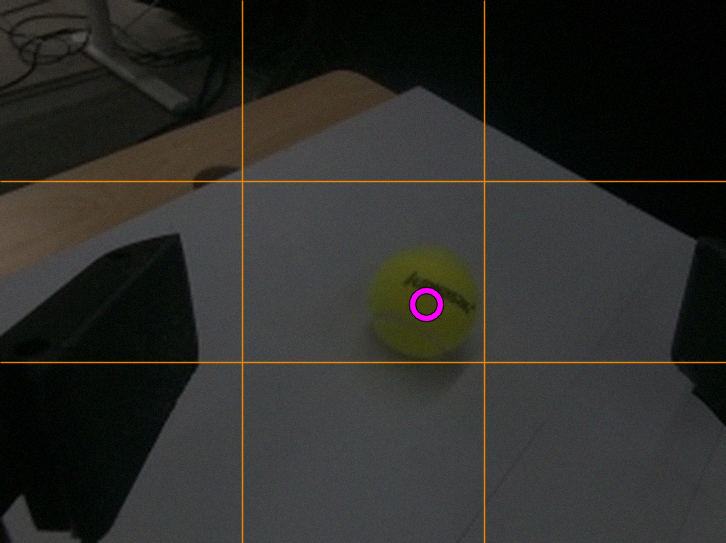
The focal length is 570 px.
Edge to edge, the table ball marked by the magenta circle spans 6.4 centimetres.
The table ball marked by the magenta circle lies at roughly 31.6 centimetres from the camera.
